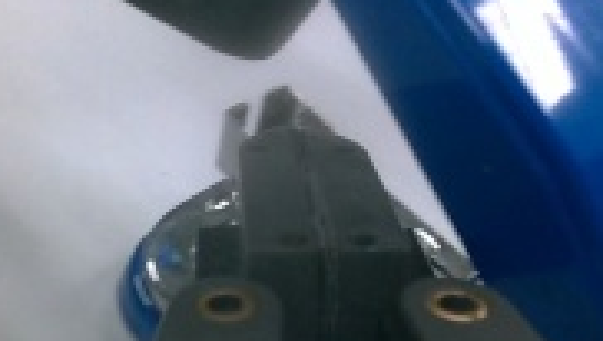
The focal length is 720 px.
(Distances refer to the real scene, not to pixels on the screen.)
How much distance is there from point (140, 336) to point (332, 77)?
0.10 meters

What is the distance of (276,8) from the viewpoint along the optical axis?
0.10 meters

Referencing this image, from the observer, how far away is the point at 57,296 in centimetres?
13.9

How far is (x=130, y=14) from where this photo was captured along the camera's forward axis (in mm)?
204

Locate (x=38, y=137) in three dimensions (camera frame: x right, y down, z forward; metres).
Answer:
(-0.063, -0.008, 0.166)

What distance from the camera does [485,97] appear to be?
3.26 inches

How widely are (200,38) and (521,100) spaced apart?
0.04 m

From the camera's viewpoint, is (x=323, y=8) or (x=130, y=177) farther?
(x=323, y=8)

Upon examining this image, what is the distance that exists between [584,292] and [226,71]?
12.6 centimetres

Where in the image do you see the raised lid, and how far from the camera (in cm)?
[525,81], 8.1 cm

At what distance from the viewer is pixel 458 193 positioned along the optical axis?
93 millimetres

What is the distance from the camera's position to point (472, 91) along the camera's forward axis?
0.08m

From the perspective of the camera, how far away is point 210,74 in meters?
0.19

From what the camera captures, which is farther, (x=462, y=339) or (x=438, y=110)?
(x=438, y=110)

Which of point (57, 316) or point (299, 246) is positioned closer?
point (299, 246)

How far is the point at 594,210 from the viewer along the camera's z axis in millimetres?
81

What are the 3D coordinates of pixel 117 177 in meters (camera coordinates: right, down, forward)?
(-0.042, 0.001, 0.162)
